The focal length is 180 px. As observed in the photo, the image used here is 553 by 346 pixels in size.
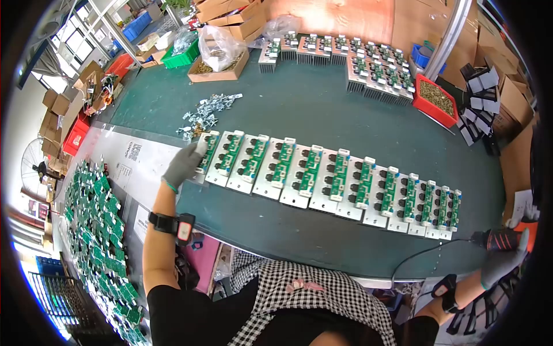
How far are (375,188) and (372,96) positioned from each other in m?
0.30

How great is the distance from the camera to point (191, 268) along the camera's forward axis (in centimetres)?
72.6

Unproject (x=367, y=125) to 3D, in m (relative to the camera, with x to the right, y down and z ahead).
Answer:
(0.259, -0.111, 0.430)

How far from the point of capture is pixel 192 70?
0.59m

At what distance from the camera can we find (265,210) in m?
0.40

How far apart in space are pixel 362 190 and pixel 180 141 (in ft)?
1.70

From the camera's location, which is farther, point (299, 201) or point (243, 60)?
point (243, 60)

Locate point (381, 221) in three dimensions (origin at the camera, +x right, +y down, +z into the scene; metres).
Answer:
(0.225, 0.115, 0.307)

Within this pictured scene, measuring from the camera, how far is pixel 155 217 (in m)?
0.28

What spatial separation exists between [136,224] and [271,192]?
47.2 centimetres

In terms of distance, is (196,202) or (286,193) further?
(196,202)

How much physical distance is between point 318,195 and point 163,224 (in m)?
0.31

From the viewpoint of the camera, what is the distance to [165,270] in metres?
0.26

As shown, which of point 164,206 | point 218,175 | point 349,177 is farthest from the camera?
point 218,175

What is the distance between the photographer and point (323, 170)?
14.04 inches

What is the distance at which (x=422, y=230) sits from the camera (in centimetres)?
27.5

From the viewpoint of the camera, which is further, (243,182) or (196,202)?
(196,202)

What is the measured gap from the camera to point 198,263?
2.473 feet

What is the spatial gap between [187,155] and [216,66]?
0.33 meters

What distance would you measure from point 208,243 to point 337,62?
0.97m

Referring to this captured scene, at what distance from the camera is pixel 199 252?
765 millimetres

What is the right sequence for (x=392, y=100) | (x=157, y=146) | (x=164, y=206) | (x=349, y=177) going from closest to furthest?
(x=164, y=206), (x=349, y=177), (x=392, y=100), (x=157, y=146)

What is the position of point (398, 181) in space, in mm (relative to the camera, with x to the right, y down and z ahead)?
(274, 33, 320)
